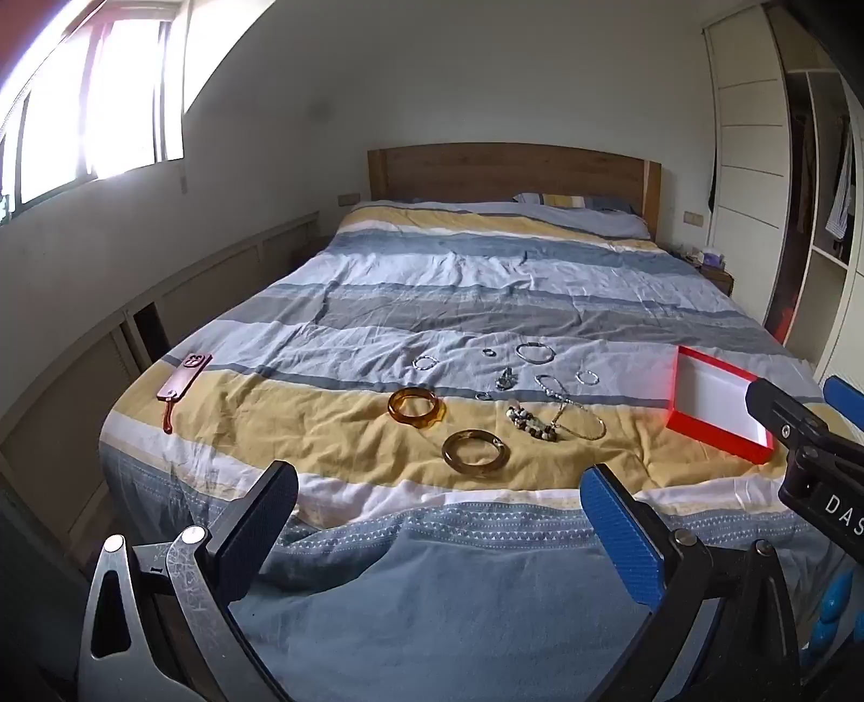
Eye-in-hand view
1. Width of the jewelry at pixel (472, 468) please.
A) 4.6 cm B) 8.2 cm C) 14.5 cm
B
